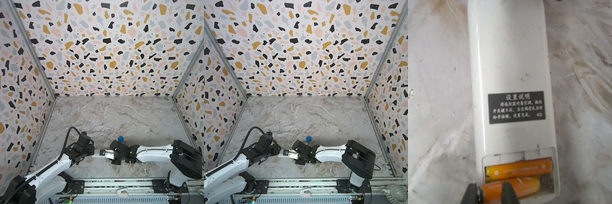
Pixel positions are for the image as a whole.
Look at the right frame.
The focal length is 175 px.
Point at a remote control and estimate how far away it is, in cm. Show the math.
Location: (508, 59)
Edge pixels: (472, 100), (552, 95)
Size in pixels = √((552 − 472)² + (100 − 95)²) = 80 px
Physical size ≈ 5.3 cm
Depth = focal length × physical size / size in pixels = 175 × 5.3 / 80 = 11.6 cm
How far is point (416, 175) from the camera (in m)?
0.11
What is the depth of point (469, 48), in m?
0.13
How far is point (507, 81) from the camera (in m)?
0.11
